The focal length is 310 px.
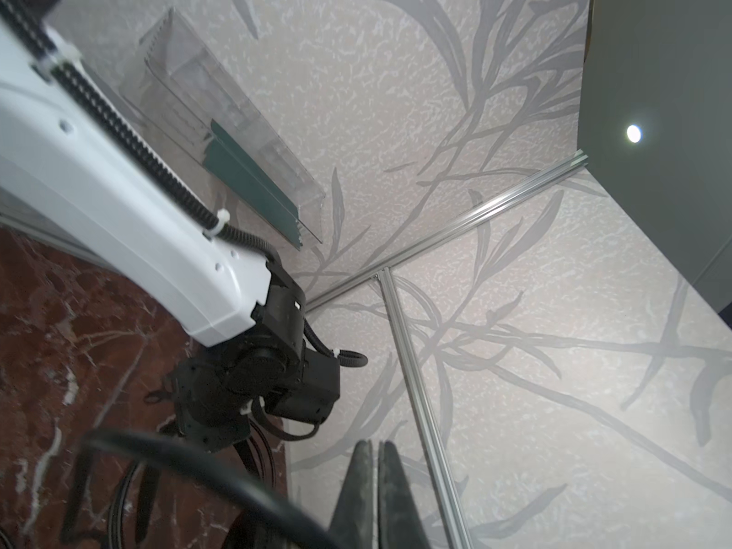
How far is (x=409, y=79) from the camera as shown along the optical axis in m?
0.528

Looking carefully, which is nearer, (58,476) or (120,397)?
(58,476)

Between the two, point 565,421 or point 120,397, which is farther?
point 565,421

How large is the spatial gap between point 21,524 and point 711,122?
283.5cm

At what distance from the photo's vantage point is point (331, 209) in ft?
2.349

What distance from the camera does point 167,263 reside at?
0.186 m

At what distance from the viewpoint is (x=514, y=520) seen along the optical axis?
1.843 feet

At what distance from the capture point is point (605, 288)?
2.063ft

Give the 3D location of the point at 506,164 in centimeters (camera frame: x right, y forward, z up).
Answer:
(33.2, 72.6, 24.1)

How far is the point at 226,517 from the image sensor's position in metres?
0.595

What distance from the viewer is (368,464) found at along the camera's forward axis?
0.079 metres

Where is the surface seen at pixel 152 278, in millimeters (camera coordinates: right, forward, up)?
(-132, 193, -3)

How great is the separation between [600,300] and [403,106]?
53.4 cm

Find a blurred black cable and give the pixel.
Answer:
(190, 464)

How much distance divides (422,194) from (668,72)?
2.109m

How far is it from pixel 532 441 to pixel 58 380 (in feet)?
2.655

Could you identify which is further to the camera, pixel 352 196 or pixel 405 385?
pixel 405 385

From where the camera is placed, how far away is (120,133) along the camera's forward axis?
155mm
